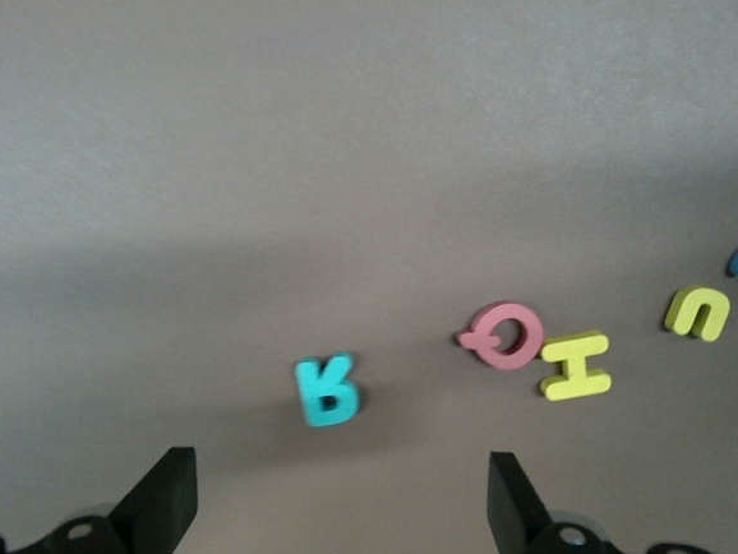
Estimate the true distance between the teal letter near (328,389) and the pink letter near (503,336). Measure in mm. 88
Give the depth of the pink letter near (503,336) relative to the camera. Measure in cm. 23.7
